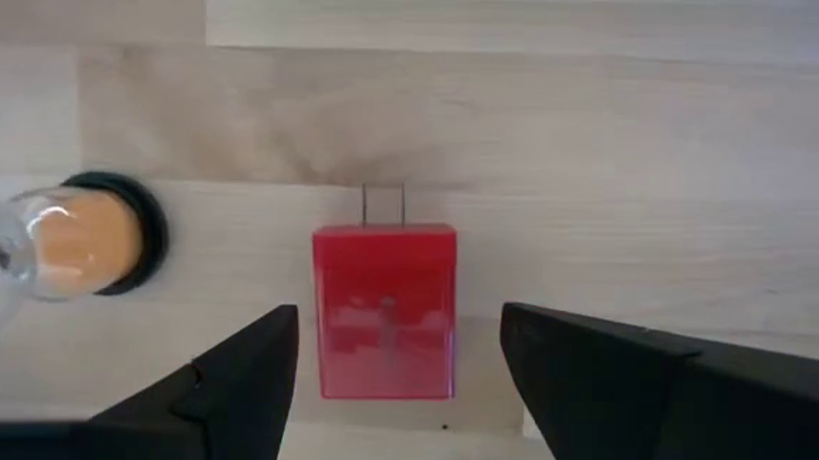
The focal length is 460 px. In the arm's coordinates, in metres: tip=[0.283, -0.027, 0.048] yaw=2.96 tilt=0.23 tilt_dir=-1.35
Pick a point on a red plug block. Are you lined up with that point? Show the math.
Red plug block: pixel (386, 313)
Where the gripper would land: (407, 289)
Error right in the image: about -0.006 m
Error up in the image: about -0.007 m
Image right, in the arm's axes = (cos(yaw), sin(yaw)) = (cos(2.96), sin(2.96)) = (-0.984, 0.181)
Image up, in the arm's axes = (-sin(yaw), cos(yaw)) = (-0.181, -0.984)
Move = error right * image right + error up * image up = -0.006 * (-0.984, 0.181) + (-0.007) * (-0.181, -0.984) = (0.007, 0.006) m
New position = tip + move = (0.283, -0.027) + (0.007, 0.006) = (0.290, -0.021) m
Length of the move = sqrt(0.007^2 + 0.006^2) = 0.009 m
Lined up (within 0.02 m)? 0.009 < 0.02, so yes
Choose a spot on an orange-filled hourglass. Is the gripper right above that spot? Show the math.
Orange-filled hourglass: pixel (83, 240)
Where the gripper would land: (407, 289)
Error right in the image: about -0.101 m
Error up in the image: about 0.015 m
Image right, in the arm's axes = (cos(yaw), sin(yaw)) = (cos(2.96), sin(2.96)) = (-0.984, 0.181)
Image up, in the arm's axes = (-sin(yaw), cos(yaw)) = (-0.181, -0.984)
Move = error right * image right + error up * image up = -0.101 * (-0.984, 0.181) + 0.015 * (-0.181, -0.984) = (0.097, -0.033) m
New position = tip + move = (0.283, -0.027) + (0.097, -0.033) = (0.380, -0.060) m
Length of the move = sqrt(0.097^2 + (-0.033)^2) = 0.102 m
Lined up (within 0.02 m)? 0.102 >= 0.02, so no
